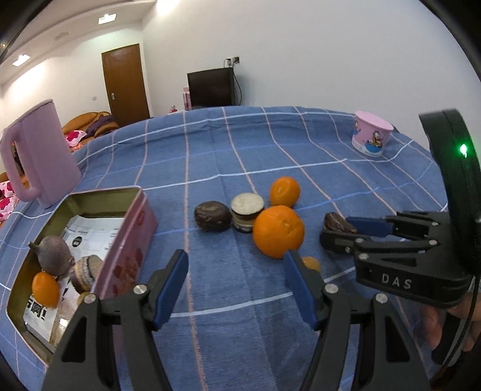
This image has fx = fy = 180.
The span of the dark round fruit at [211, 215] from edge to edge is 3.6 cm.
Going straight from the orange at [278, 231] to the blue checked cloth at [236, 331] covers 8.4 cm.
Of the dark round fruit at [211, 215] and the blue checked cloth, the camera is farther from the dark round fruit.
